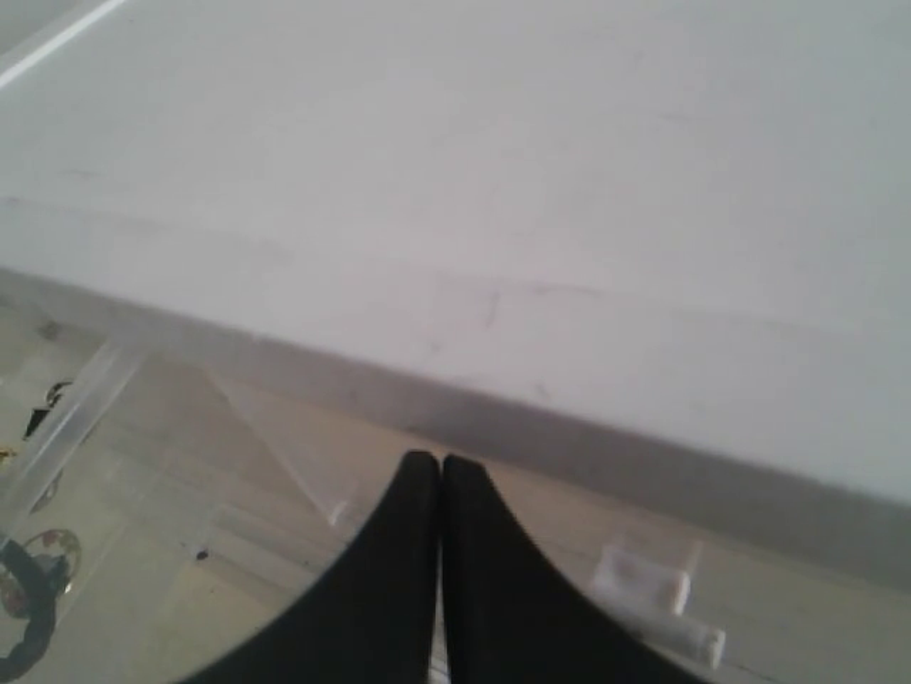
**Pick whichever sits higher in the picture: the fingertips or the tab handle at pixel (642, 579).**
The fingertips

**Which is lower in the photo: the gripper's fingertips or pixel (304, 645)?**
Pixel (304, 645)

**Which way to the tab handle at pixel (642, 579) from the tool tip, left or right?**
Right

